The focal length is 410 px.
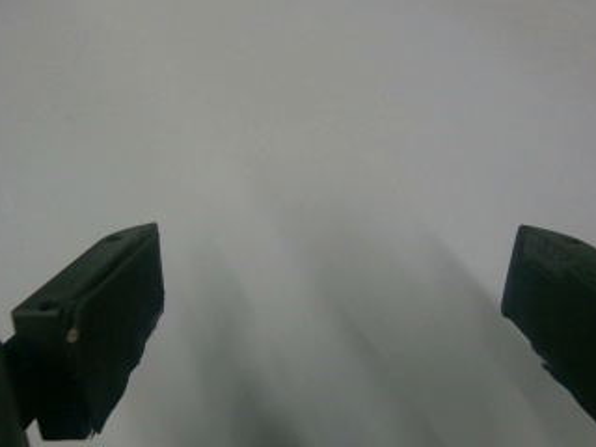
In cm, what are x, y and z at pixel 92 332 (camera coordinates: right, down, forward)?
(-3.4, 1.8, 6.6)

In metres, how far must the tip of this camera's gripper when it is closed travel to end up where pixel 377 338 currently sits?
0.05

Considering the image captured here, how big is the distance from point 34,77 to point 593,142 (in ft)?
0.92

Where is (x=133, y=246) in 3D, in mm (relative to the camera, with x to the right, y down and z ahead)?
(-34, 5, 83)

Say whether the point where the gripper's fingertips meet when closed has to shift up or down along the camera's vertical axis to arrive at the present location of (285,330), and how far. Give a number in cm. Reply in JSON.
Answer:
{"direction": "down", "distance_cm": 3.0}

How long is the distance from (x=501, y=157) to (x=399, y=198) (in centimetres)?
5.7

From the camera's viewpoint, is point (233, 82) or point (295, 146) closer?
point (295, 146)

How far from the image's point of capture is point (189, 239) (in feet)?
0.52

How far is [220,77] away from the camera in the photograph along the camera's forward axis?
21.1 centimetres

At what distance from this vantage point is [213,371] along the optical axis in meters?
0.13

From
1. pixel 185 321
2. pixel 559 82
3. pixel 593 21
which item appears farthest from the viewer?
pixel 593 21

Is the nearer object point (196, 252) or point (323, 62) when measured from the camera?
point (196, 252)

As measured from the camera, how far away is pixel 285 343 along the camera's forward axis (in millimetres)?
137

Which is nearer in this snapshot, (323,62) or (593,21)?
(323,62)

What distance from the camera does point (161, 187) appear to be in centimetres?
17.1

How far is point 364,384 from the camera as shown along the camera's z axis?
0.13 m

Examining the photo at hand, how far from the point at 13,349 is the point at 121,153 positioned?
133 mm

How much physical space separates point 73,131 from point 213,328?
12.0 centimetres

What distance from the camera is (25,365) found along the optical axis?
0.203 ft

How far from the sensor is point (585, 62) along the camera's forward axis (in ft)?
0.75

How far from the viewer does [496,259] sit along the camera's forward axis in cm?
15.7

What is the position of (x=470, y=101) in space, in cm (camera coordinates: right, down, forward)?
(8.8, -6.2, 20.8)

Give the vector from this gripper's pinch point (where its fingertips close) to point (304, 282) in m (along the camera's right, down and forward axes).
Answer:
(-0.005, 0.015, 0.037)

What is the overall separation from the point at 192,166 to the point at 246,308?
7.1 centimetres

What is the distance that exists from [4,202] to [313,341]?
0.451 ft

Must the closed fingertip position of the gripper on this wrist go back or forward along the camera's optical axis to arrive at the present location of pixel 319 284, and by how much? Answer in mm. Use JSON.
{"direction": "forward", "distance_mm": 36}

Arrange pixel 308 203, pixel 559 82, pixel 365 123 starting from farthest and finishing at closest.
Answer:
pixel 559 82, pixel 365 123, pixel 308 203
